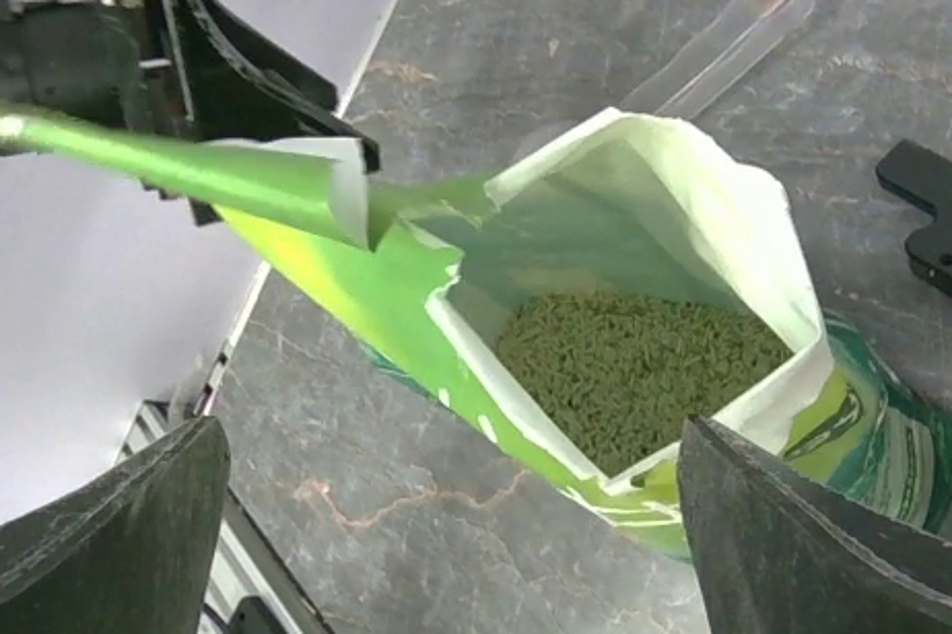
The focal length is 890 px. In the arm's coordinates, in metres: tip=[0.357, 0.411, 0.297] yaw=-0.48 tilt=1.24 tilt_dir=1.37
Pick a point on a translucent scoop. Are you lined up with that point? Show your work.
Translucent scoop: pixel (771, 5)
Spot straight below the gripper: (898, 507)
Gap right in the image ≈ -0.024 m
Gap up in the image ≈ 0.239 m
Image right, in the arm's axes = (cos(yaw), sin(yaw)) = (cos(-0.48), sin(-0.48)) = (0.887, -0.462)
Image up, in the arm's axes = (-sin(yaw), cos(yaw)) = (0.462, 0.887)
Move = gap right · image right + gap up · image up = -0.024 · (0.887, -0.462) + 0.239 · (0.462, 0.887) = (0.089, 0.223) m
Target = tip + move = (0.357, 0.411) + (0.089, 0.223) = (0.446, 0.634) m
Length of the move = √(0.089² + 0.223²) = 0.240 m
Lined up (within 0.02 m)? 0.240 ≥ 0.02, so no
